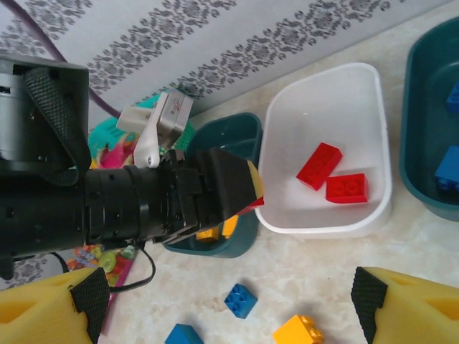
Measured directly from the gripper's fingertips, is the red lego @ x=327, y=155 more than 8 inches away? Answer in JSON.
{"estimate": true}
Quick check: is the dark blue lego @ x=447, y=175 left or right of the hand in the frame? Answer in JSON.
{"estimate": "right"}
